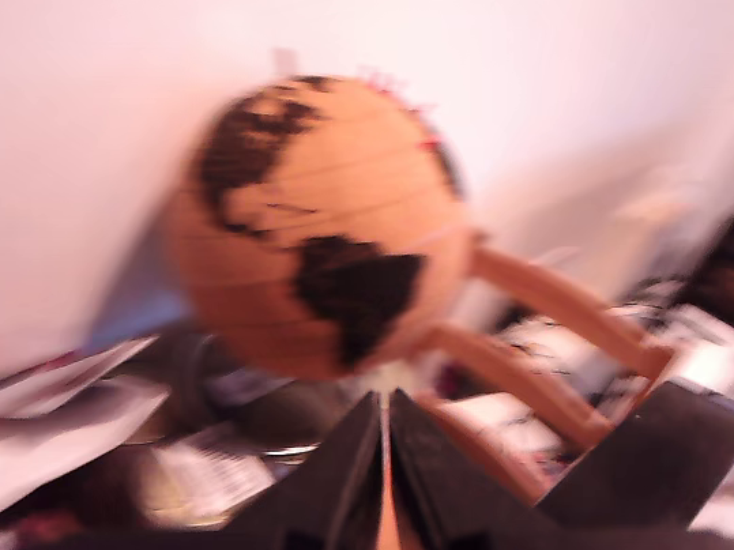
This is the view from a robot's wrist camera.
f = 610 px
<question>What's the depth to the spot at (225, 395)?</question>
<answer>Somewhere near 22.9 in.</answer>
<question>Which one's further back, the spot at (30, 473) or the spot at (221, 357)?</question>
<answer>Farther: the spot at (221, 357)</answer>
<question>How far does the camera sit from the spot at (281, 410)?</question>
<answer>Approximately 23.0 in.</answer>
<question>Could you estimate how far the spot at (248, 385) is from the camera?</question>
<answer>About 23.6 in from the camera.</answer>
